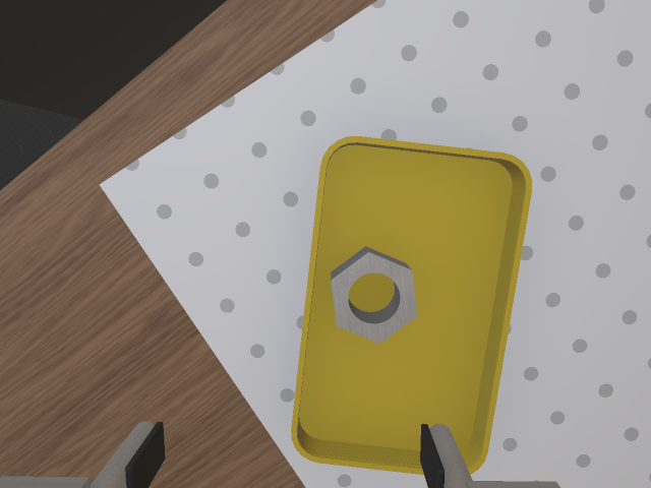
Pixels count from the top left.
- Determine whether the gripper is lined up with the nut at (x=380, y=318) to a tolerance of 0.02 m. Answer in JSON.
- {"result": false}
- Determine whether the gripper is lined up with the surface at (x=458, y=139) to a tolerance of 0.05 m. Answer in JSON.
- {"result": false}
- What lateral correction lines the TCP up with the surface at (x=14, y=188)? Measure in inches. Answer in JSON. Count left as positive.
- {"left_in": 6.0}
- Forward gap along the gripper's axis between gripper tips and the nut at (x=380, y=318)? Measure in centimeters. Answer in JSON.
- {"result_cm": 11.9}
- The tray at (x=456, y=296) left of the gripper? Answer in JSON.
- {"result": false}
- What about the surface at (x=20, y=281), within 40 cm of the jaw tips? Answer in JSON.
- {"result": true}
